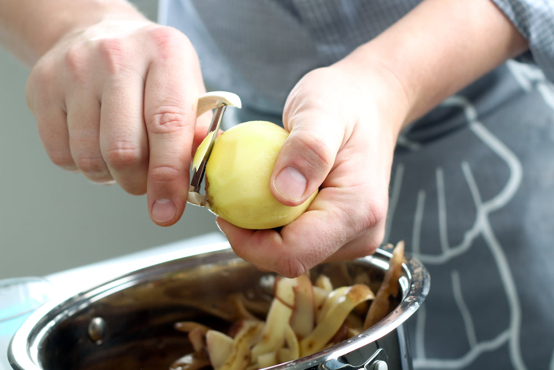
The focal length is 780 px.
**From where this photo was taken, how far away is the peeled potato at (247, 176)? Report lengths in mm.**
about 383 millimeters

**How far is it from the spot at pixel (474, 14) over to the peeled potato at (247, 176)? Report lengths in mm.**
about 213 millimeters

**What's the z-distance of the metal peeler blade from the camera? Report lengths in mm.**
about 409 millimeters

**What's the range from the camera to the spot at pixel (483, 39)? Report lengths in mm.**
about 509 millimeters

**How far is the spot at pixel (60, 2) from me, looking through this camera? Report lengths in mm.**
about 498 millimeters

